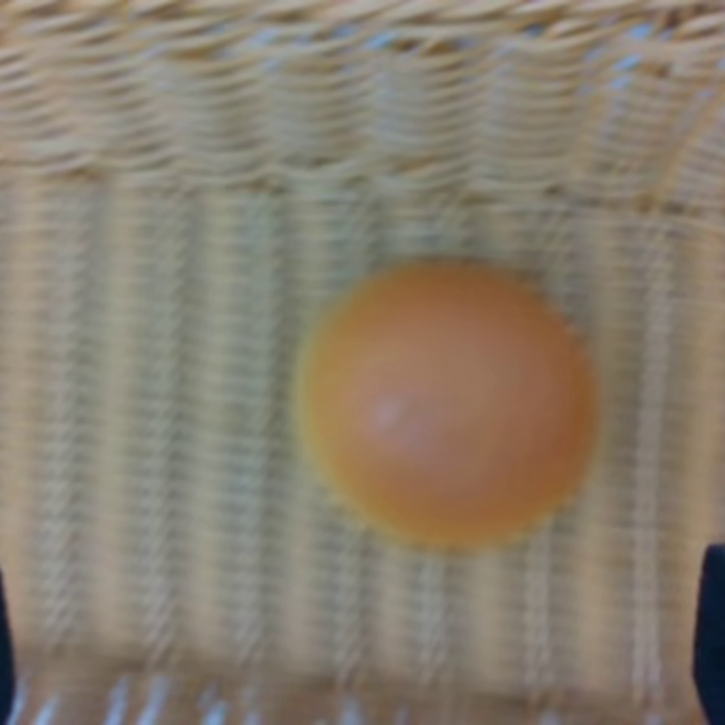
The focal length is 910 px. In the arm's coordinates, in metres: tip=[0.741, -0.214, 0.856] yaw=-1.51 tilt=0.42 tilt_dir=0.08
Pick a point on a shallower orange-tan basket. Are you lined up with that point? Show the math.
Shallower orange-tan basket: pixel (107, 200)
Going straight down, the gripper lands at: (342, 504)
Offset right in the picture ≈ -0.059 m
Offset up in the picture ≈ 0.078 m
Picture right, in the arm's axes = (cos(yaw), sin(yaw)) = (cos(-1.51), sin(-1.51)) = (0.061, -0.998)
Picture up, in the arm's axes = (-sin(yaw), cos(yaw)) = (0.998, 0.061)
Move = offset right * picture right + offset up * picture up = -0.059 * (0.061, -0.998) + 0.078 * (0.998, 0.061) = (0.074, 0.064) m
Goal = tip + move = (0.741, -0.214) + (0.074, 0.064) = (0.815, -0.150) m
Length of the move = sqrt(0.074^2 + 0.064^2) = 0.098 m
Lined up (within 0.02 m)? 0.098 >= 0.02, so no
